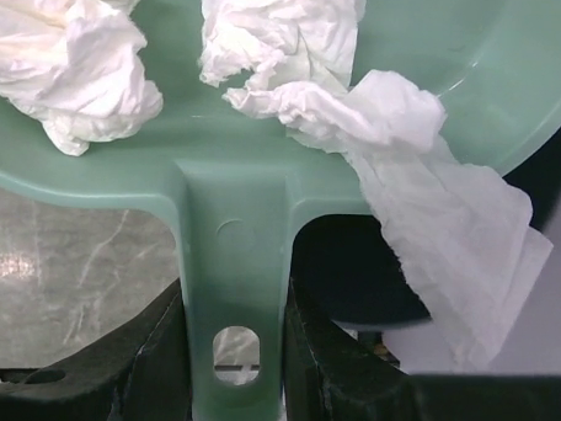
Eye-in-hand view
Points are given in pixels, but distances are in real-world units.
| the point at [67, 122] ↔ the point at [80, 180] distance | 1.7cm |
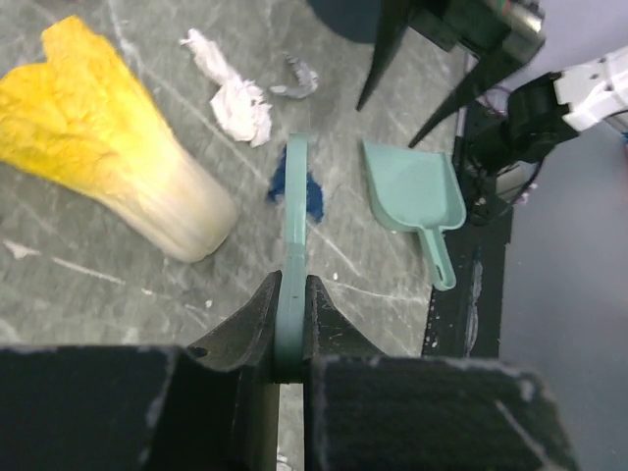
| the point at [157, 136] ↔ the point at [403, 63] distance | 42.2cm |
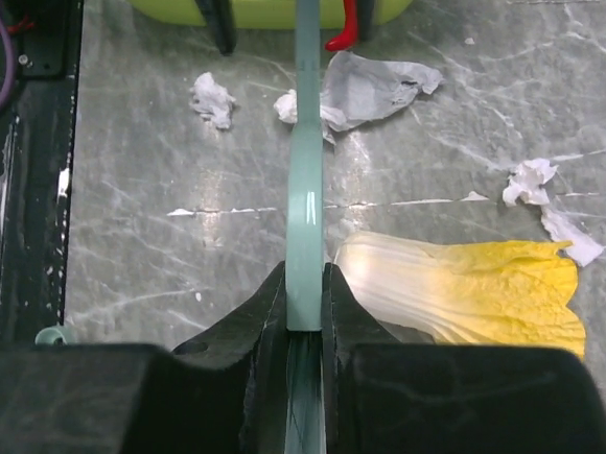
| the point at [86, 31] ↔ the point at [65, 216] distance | 21.2cm |
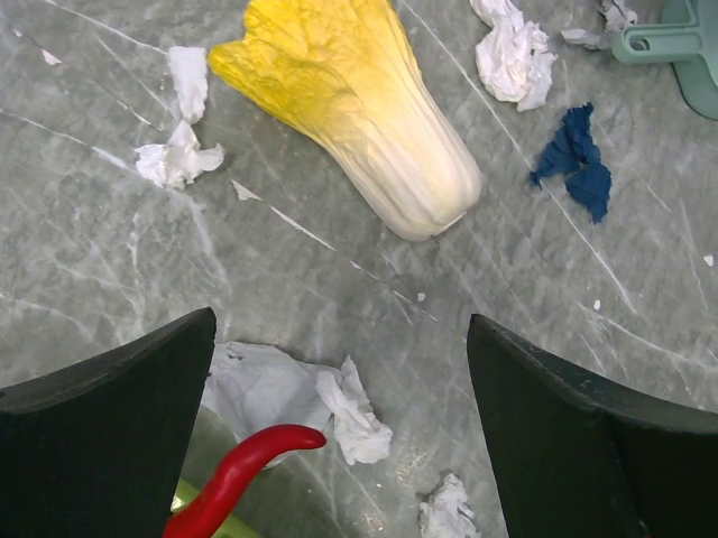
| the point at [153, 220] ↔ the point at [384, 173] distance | 18.5cm |
